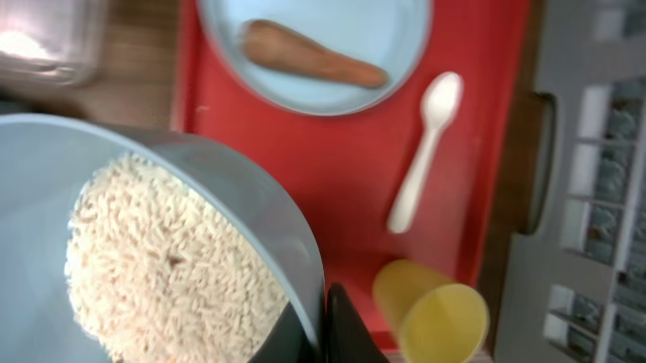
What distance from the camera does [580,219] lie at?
300 mm

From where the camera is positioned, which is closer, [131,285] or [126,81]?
[131,285]

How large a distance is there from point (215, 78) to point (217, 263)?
187mm

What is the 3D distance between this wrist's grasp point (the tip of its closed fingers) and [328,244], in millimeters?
218

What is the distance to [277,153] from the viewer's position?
0.949 feet

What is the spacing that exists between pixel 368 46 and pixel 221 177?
0.25m

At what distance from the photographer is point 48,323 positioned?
0.439 feet

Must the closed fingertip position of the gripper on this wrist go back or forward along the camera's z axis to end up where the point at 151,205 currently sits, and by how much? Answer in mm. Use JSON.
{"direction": "forward", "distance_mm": 37}

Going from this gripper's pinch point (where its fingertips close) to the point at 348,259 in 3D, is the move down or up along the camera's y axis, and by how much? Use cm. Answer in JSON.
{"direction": "down", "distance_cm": 4.1}

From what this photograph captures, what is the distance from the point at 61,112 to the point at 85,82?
30 mm

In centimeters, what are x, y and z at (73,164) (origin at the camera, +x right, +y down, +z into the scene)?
(-9.4, -0.7, 12.2)

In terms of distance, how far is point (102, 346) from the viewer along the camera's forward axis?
0.14 meters

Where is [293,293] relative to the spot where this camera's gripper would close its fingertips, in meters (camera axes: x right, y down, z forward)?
(-0.005, -0.010, -0.025)

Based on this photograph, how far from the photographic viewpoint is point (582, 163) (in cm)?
29.9

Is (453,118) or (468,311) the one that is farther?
(453,118)

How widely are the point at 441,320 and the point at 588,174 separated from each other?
0.19 meters

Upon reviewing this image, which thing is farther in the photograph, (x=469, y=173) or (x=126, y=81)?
(x=469, y=173)

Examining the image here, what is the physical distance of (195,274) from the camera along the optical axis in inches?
5.33

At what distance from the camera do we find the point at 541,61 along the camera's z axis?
1.100 ft

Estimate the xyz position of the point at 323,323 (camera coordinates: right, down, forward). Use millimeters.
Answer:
(0, 34, 78)

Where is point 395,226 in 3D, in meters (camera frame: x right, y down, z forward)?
(0.070, 0.043, 0.319)

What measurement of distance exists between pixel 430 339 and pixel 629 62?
278 mm

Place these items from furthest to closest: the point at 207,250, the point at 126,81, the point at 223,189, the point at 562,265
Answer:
the point at 562,265 > the point at 126,81 > the point at 207,250 > the point at 223,189

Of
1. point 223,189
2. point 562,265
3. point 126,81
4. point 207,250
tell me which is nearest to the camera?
point 223,189

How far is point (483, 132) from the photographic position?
12.99 inches

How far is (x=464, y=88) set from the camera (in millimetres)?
320

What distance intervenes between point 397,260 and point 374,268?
0.079 feet
